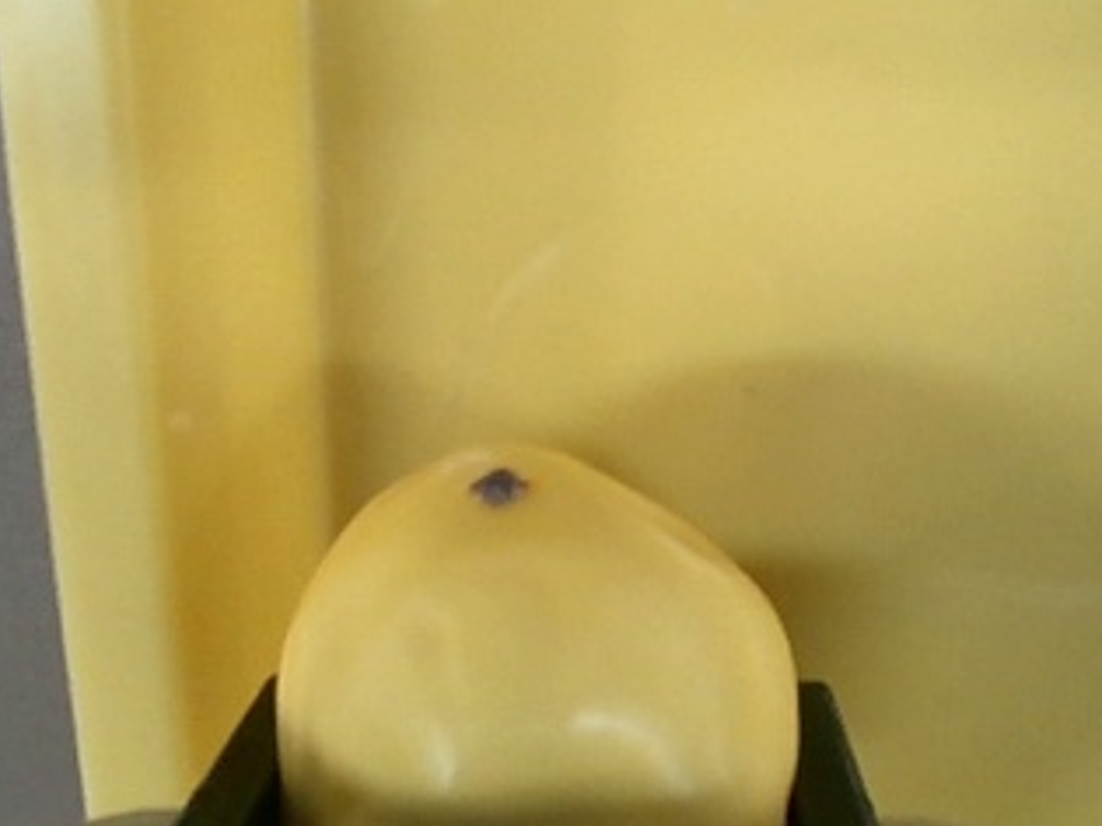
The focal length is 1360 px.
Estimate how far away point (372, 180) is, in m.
0.170
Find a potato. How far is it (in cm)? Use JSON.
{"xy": [519, 754], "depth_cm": 11.3}
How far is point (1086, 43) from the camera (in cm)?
15.5
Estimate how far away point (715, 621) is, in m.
0.124
